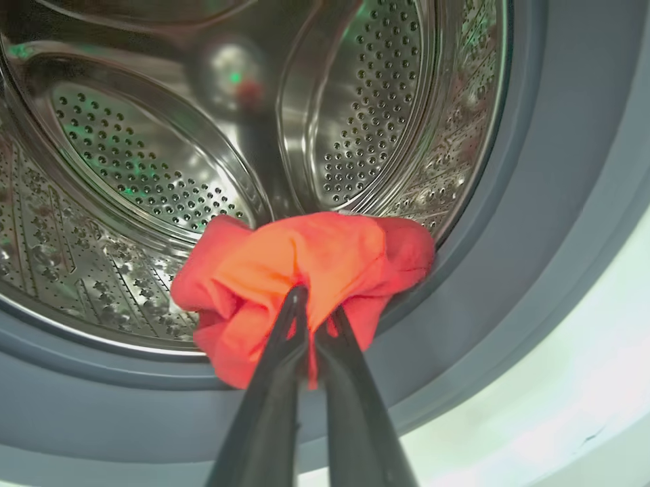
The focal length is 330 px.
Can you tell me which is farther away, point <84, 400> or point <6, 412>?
point <84, 400>
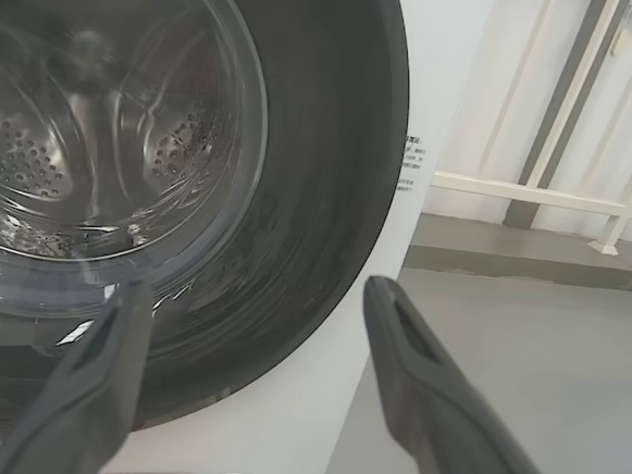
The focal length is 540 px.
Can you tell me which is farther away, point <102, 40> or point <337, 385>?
point <337, 385>
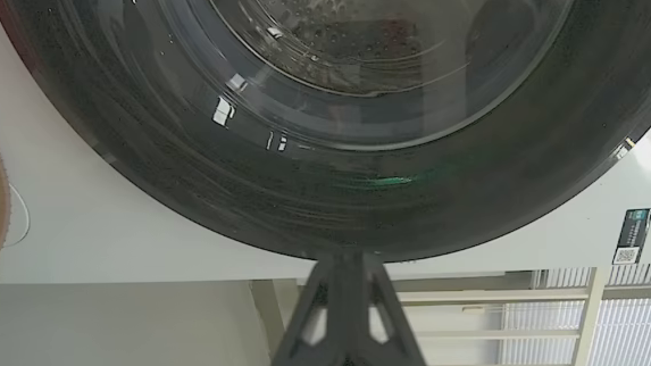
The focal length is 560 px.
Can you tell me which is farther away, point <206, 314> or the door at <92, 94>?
point <206, 314>
